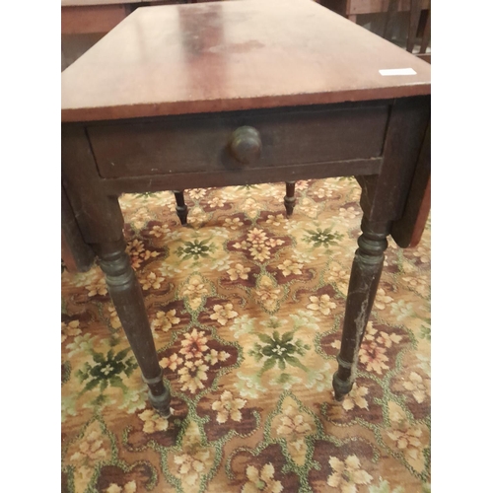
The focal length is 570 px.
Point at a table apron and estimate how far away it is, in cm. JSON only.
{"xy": [242, 176], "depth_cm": 91.6}
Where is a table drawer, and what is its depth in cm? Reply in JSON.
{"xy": [220, 129], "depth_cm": 86.4}
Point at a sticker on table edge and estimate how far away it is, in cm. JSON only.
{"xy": [397, 71], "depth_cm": 87.2}
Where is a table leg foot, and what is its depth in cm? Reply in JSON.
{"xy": [360, 300], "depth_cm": 109.9}
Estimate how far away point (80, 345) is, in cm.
151.7
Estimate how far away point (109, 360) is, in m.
1.465
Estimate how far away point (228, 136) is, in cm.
87.0
